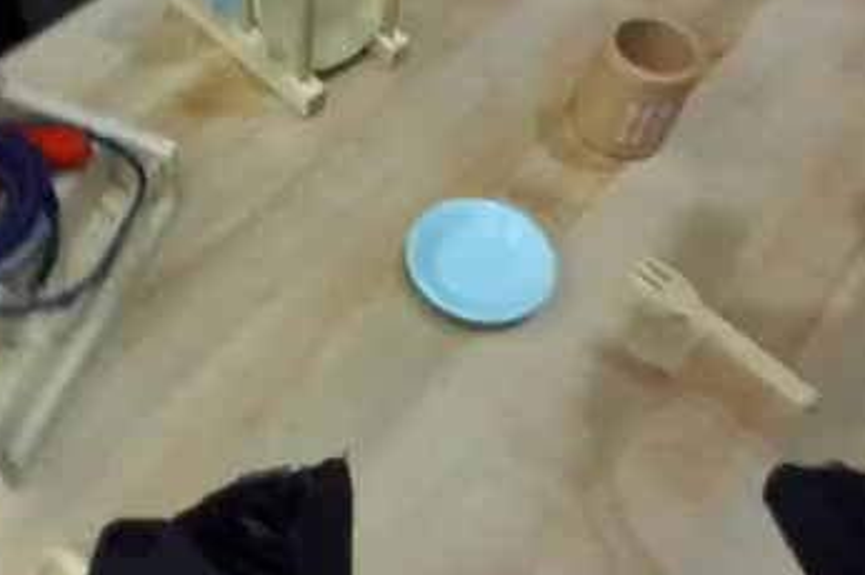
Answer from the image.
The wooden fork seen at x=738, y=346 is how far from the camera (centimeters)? 47.9 cm
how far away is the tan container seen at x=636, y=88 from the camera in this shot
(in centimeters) 49.4 cm
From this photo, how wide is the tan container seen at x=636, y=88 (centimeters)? 5.6 cm
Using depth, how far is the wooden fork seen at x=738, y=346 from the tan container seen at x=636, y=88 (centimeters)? 15.0 cm
